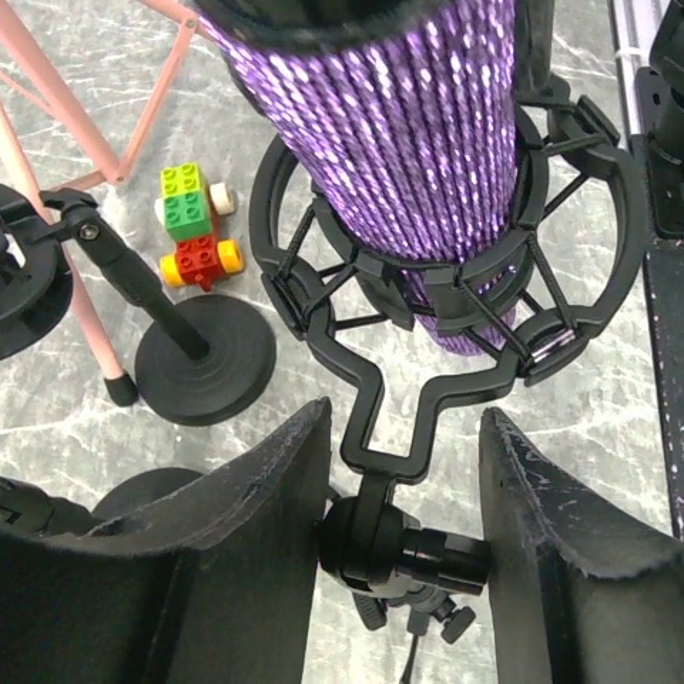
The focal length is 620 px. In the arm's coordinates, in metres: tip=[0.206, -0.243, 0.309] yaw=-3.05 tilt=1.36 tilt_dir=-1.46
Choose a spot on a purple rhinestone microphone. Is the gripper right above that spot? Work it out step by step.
Purple rhinestone microphone: pixel (388, 106)
Spot straight below the gripper: (457, 572)
Gap right in the picture ≈ 0.005 m, ignoring height (the point only appears left of the landing spot because of the viewpoint)
Gap up in the picture ≈ 0.016 m
Picture right, in the arm's axes = (cos(yaw), sin(yaw)) = (cos(-3.05), sin(-3.05)) = (-0.996, -0.091)
Picture up, in the arm's axes = (-sin(yaw), cos(yaw)) = (0.091, -0.996)
Move = gap right × picture right + gap up × picture up = 0.005 × (-0.996, -0.091) + 0.016 × (0.091, -0.996) = (-0.004, -0.016) m
New position = tip + move = (0.206, -0.243) + (-0.004, -0.016) = (0.202, -0.259) m
Length of the move = √((-0.004)² + (-0.016)²) = 0.016 m
Lined up (within 0.02 m)? 0.016 < 0.02, so yes
